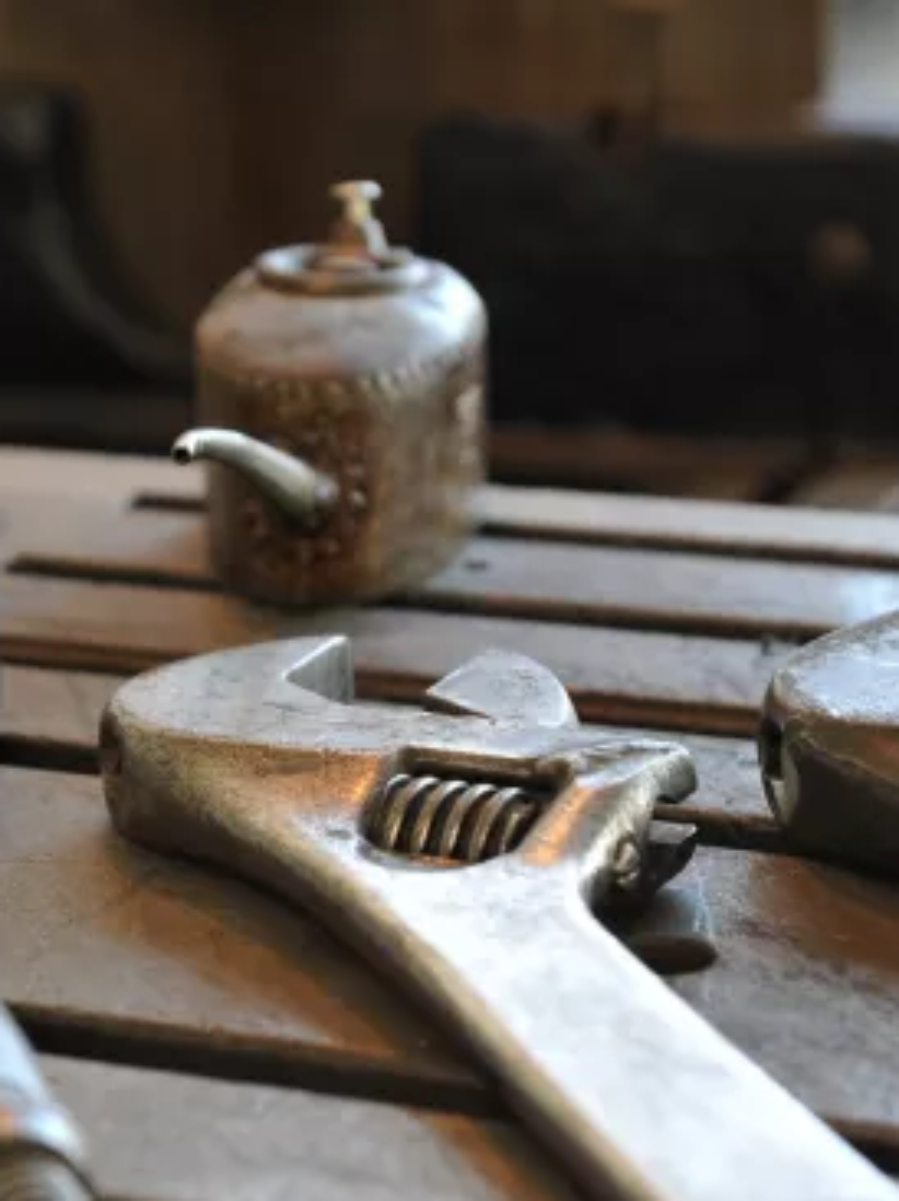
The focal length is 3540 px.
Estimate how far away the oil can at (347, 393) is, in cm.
56.4
